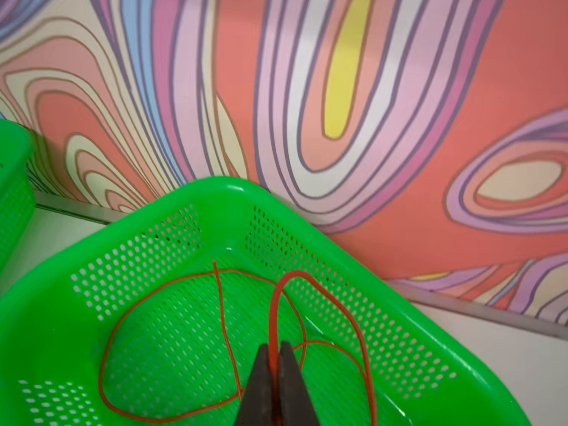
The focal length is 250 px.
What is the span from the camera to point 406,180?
28.3 cm

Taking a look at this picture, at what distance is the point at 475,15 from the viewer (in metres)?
0.188

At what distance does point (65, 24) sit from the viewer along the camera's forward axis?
0.737 feet

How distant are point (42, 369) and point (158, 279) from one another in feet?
0.396

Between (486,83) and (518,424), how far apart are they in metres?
0.245

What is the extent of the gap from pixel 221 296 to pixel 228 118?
7.66 inches

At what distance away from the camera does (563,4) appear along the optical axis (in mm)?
179

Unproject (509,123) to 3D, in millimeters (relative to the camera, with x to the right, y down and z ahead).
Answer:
(196, -73, 232)

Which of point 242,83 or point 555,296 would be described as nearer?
point 242,83

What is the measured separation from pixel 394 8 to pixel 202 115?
191mm

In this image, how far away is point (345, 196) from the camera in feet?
1.015

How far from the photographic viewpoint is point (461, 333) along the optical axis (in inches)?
13.56

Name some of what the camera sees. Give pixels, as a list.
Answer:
- red cable (276, 300)

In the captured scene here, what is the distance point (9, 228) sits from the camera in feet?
0.883

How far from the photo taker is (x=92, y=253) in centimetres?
22.1

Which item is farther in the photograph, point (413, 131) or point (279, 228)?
point (279, 228)

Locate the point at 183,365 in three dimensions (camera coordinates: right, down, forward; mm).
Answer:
(-103, 146, 255)
